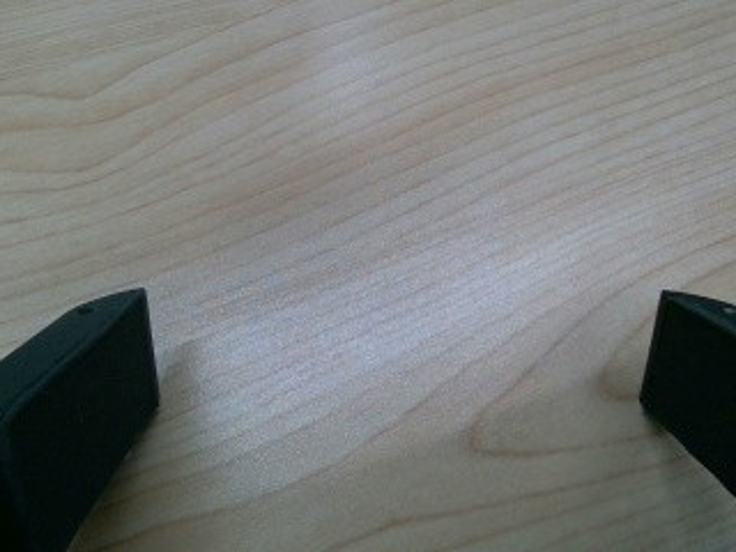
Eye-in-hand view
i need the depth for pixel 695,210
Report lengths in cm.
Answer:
I'd say 11.7 centimeters.
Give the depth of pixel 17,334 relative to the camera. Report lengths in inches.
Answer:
Maybe 3.9 inches.
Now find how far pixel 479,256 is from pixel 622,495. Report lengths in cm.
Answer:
I'd say 5.2 centimeters.
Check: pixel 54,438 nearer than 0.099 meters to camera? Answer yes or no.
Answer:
yes
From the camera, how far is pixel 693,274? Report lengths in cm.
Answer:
Its depth is about 10.9 centimeters.
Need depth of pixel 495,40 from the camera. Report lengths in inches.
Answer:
I'd say 5.6 inches.
